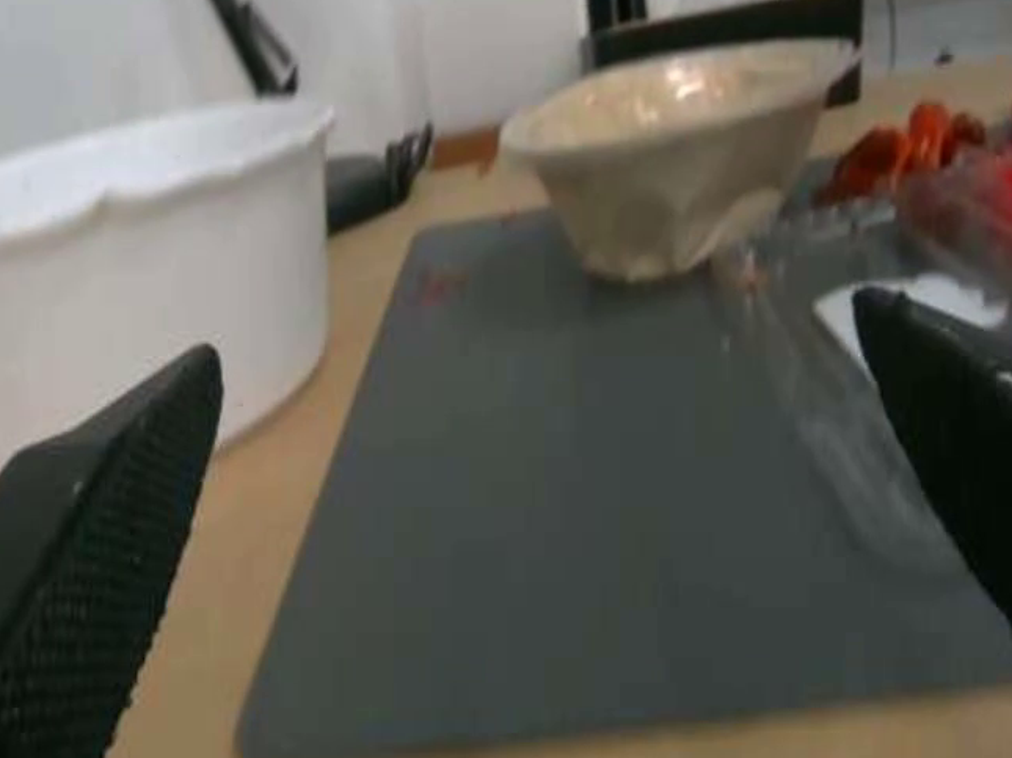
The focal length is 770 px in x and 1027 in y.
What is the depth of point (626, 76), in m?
0.467
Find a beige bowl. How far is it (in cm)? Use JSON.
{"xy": [666, 156], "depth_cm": 33.9}
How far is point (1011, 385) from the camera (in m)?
0.085
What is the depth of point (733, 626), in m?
0.192
